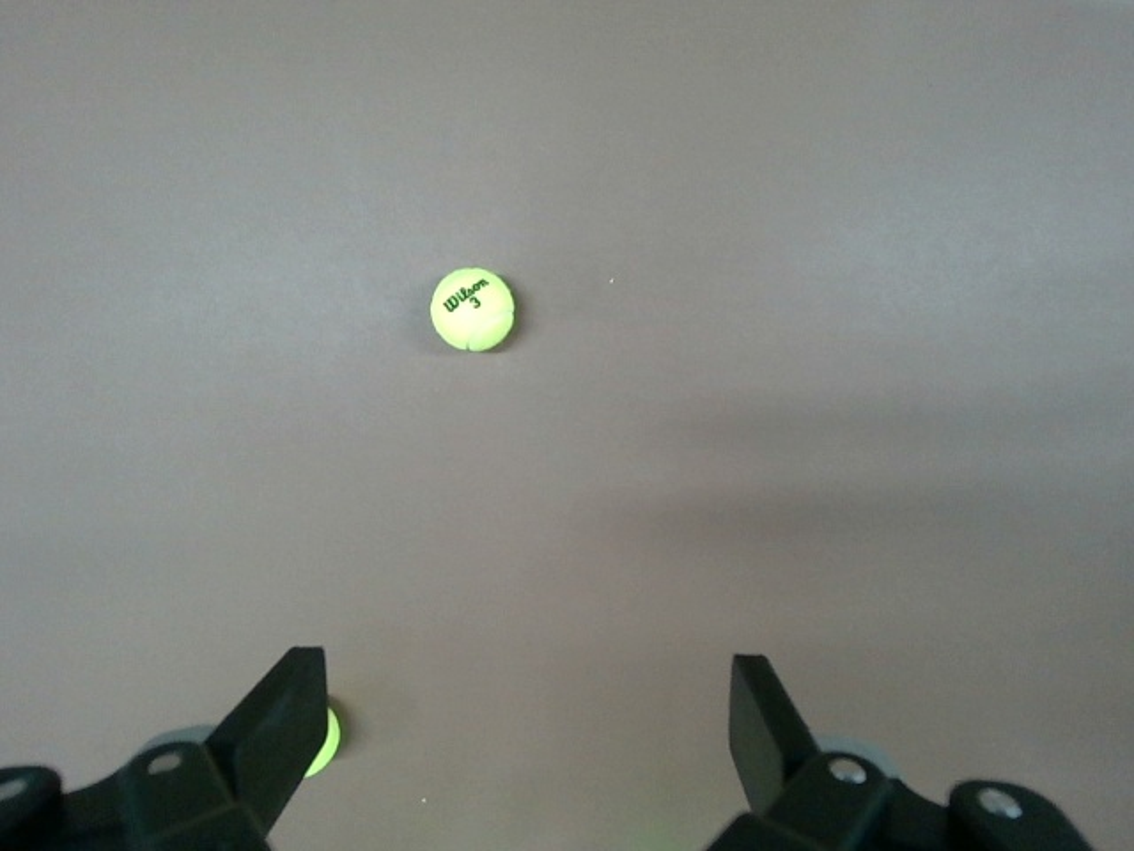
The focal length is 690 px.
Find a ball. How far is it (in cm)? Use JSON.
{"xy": [472, 311], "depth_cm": 54.9}
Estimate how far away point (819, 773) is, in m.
0.106
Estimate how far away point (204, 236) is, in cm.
59.5
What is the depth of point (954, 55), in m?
0.588
